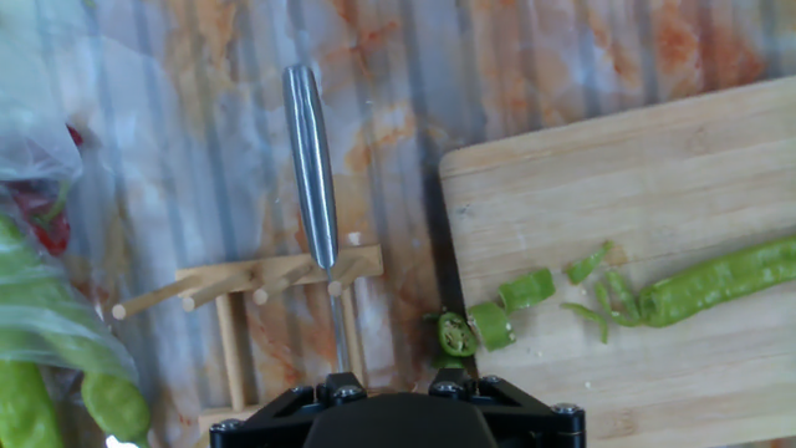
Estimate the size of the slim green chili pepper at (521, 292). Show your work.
Physical size ≈ 3.6 cm
Edge pixels: (503, 299), (553, 281)
Apparent size = √((553 - 503)² + (299 - 281)²) = 53 px
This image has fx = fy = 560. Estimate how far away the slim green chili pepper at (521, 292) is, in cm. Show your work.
Depth = focal length × physical size / apparent size = 560 × 3.6 / 53 = 38.0 cm
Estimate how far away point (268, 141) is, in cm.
42.6
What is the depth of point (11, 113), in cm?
33.8
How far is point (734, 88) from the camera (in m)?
0.37
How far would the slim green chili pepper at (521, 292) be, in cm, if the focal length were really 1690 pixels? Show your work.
Depth = focal length × physical size / apparent size = 1690 × 3.6 / 53 = 114.8 cm
